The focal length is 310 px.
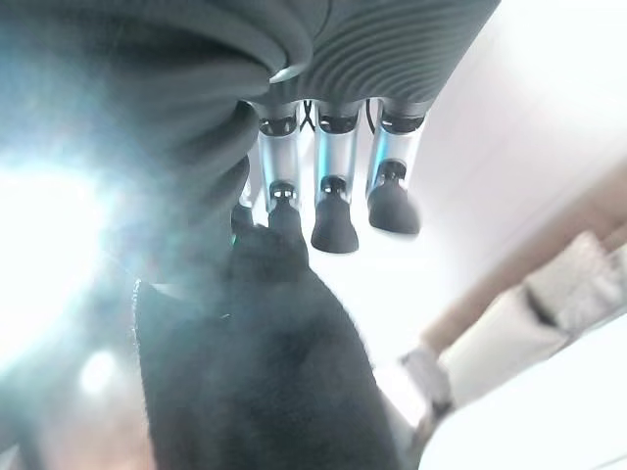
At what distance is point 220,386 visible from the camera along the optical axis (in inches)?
2.95

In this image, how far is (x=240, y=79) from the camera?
2.40 inches

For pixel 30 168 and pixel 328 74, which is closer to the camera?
pixel 30 168

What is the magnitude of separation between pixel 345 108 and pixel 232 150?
53 millimetres

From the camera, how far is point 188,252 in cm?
7.3

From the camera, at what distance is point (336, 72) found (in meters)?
0.084

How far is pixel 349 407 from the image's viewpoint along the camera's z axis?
0.082 m

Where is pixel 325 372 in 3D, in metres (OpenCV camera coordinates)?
(0.007, 0.033, 0.081)

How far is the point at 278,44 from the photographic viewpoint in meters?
0.064

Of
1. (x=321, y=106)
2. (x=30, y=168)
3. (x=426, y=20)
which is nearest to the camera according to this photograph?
(x=30, y=168)

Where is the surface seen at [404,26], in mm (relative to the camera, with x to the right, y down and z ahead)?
(24, -50, 69)

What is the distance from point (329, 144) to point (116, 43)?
0.108m

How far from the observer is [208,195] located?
0.066 m

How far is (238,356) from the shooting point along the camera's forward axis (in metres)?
0.078

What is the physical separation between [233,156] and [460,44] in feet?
0.208

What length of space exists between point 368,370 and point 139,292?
7.2 centimetres

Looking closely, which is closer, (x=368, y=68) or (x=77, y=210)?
(x=77, y=210)

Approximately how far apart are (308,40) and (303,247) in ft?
0.201

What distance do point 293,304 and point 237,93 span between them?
0.180 feet

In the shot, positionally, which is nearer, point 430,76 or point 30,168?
point 30,168

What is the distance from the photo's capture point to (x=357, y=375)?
0.292ft

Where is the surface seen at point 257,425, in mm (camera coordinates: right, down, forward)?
(-10, 42, 73)

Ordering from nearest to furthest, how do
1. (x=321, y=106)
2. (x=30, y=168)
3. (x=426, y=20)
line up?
(x=30, y=168)
(x=426, y=20)
(x=321, y=106)
